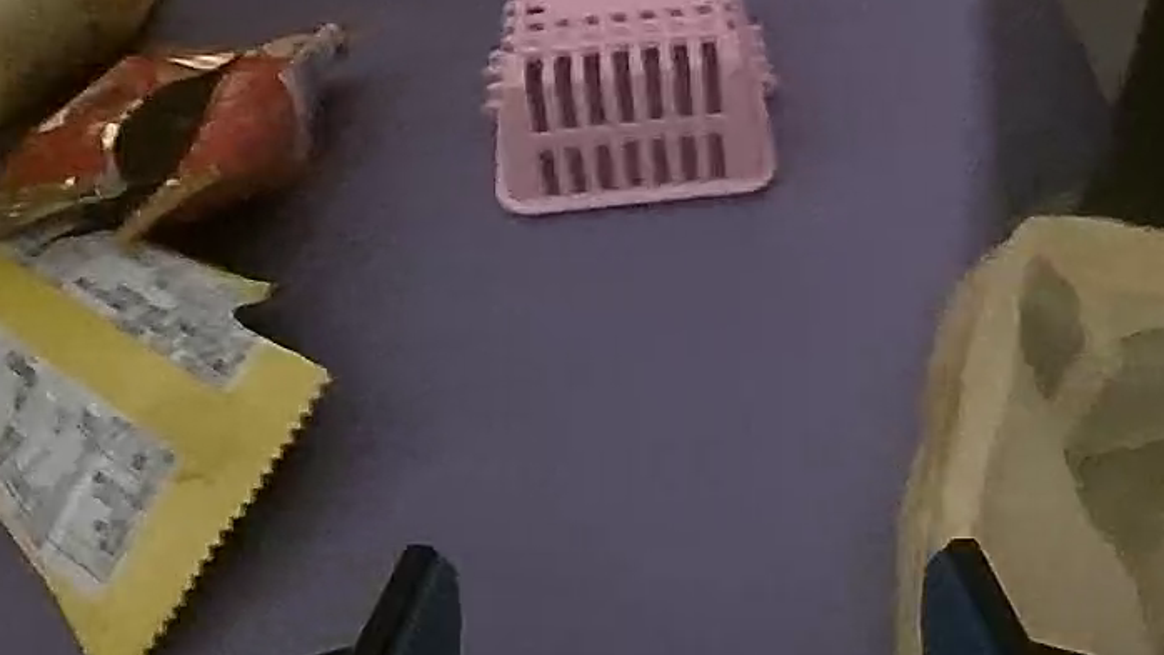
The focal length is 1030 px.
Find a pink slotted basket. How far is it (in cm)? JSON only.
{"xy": [627, 59], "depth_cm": 19.4}
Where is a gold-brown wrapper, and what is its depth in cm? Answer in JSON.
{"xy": [5, 40], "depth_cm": 19.6}
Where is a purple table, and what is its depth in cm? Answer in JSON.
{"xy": [687, 392], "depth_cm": 18.1}
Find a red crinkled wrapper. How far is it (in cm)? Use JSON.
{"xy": [185, 140], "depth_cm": 18.6}
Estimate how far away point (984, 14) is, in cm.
25.4
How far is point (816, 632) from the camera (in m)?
0.150
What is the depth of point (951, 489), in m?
0.142
